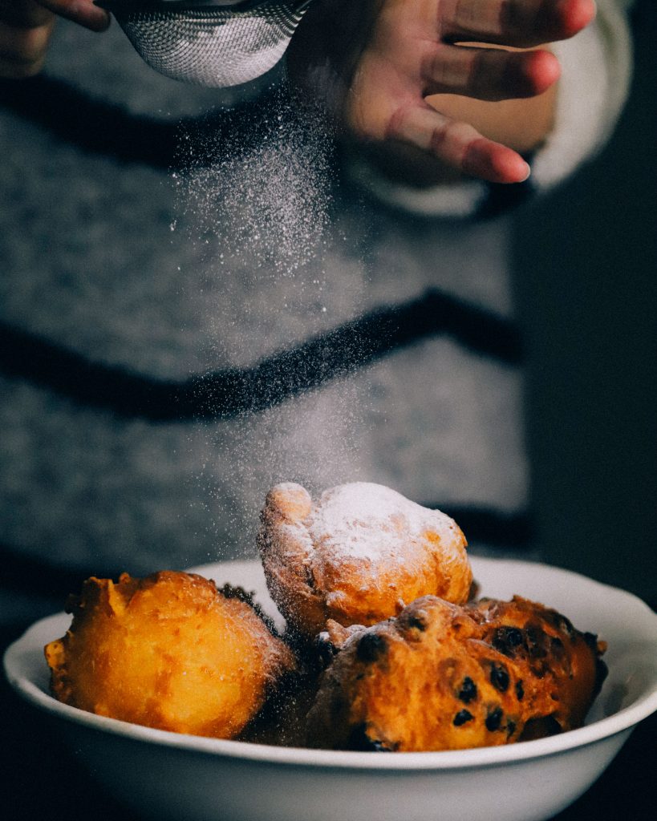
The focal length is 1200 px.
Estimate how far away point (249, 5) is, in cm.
48.8
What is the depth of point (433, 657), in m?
0.379
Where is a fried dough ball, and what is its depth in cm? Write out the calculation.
Pixel: (455, 677)
Edges: (317, 697), (598, 660)
Size in the image = √((598 - 317)² + (697 - 660)²) = 283 px
Physical size ≈ 9.0 cm
Distance from the camera = focal length × physical size / size in the image = 1200 × 9.0 / 283 = 38.2 cm
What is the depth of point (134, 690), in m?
0.399
